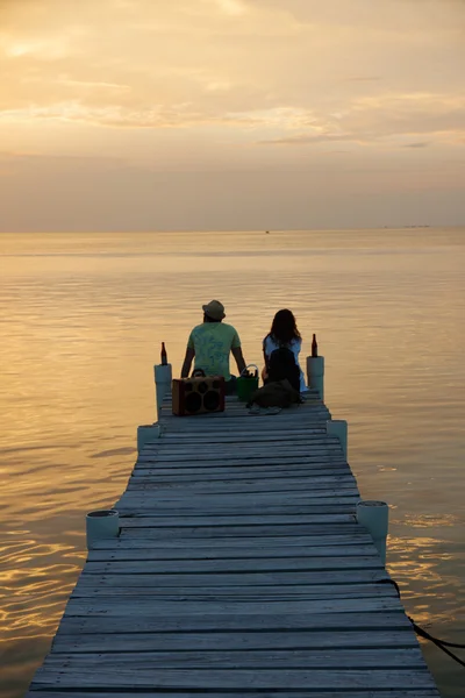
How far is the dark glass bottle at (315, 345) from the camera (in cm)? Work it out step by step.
Edges: (314, 333), (314, 357)
Actual size ~ 39.5 cm
Size in the image = 357 - 333 = 24 px
Focal length ~ 890 px
Depth = focal length * actual size / size in the image = 890 * 39.5 / 24 = 1464.8 cm
